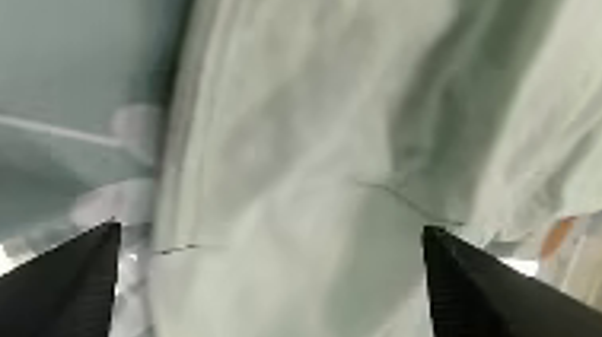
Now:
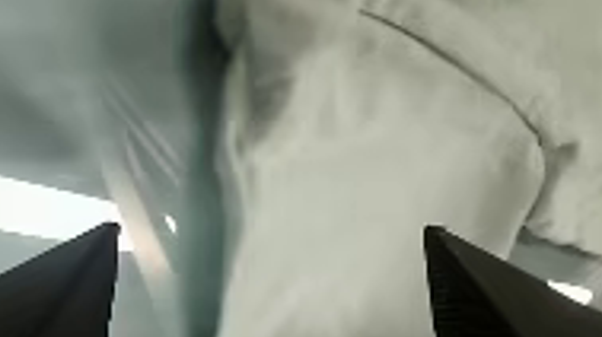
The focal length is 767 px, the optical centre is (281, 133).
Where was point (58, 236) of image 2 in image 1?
out of view
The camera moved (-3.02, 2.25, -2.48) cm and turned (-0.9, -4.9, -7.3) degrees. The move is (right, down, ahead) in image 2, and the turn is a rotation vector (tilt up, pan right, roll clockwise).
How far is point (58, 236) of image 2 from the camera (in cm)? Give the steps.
Match in image 1: out of view, so can't triangulate
Depth by eye ≈ 19.1 cm
